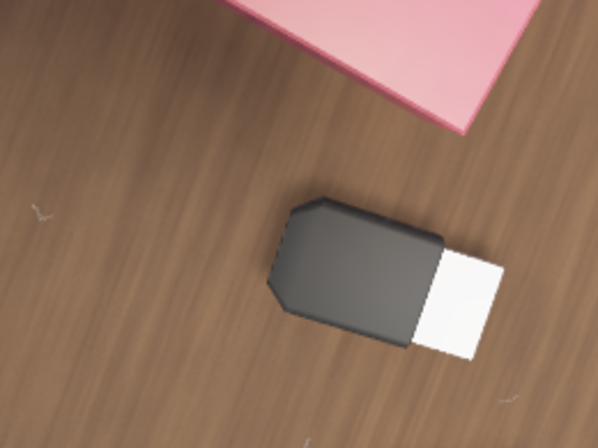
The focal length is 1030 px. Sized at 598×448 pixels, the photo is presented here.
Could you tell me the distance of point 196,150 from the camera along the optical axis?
25.5 cm

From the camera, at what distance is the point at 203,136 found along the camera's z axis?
254 mm

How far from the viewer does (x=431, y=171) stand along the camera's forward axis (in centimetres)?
25.6

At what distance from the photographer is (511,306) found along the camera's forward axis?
26.1cm

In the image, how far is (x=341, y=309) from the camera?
0.25 m

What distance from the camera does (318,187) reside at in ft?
0.84

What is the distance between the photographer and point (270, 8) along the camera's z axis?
0.20 meters
